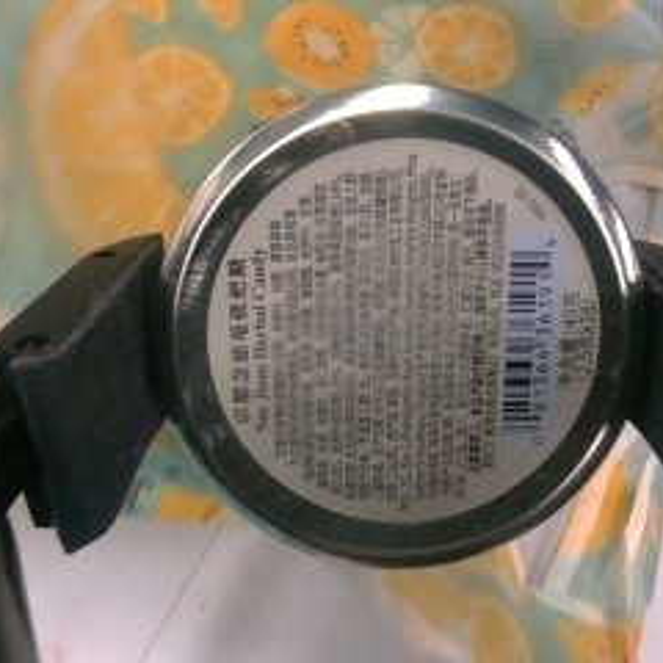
### What depth does the camera see the printed label at (401, 363) at (cm)?
About 7.6 cm.

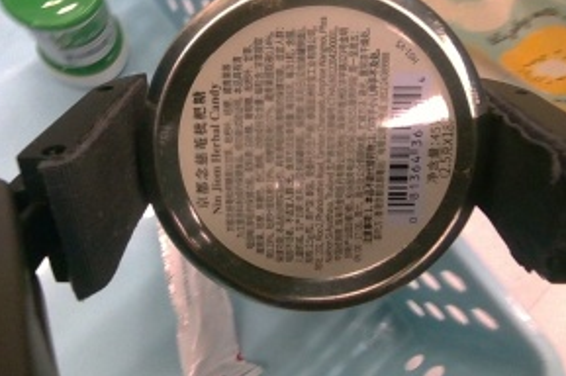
### What depth does the camera see the printed label at (320, 138) at (cm)?
About 7.6 cm.

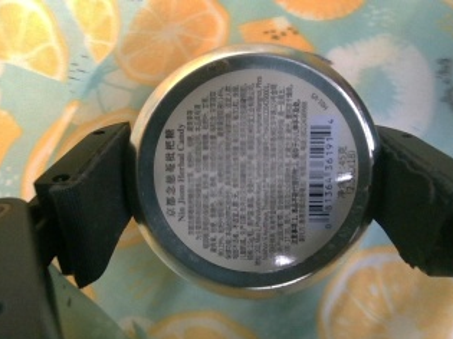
### What depth does the camera see the printed label at (cm)?
About 7.6 cm.

